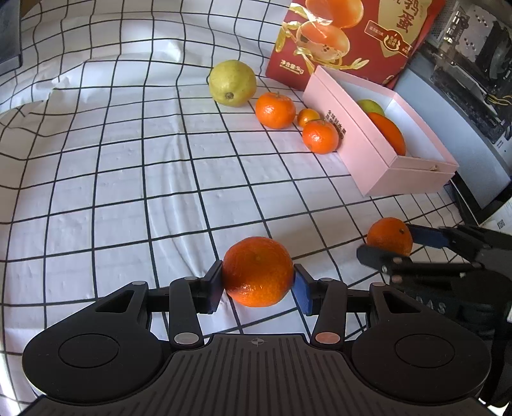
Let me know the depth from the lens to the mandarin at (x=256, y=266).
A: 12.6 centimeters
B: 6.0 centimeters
A
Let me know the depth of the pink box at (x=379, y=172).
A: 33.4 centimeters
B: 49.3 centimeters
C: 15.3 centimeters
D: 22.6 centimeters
D
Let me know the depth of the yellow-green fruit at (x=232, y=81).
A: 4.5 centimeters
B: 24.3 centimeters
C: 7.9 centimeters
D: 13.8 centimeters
B
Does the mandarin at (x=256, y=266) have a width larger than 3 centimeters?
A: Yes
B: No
A
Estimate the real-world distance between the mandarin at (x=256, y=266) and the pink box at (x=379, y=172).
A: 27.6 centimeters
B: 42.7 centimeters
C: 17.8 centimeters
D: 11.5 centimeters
C
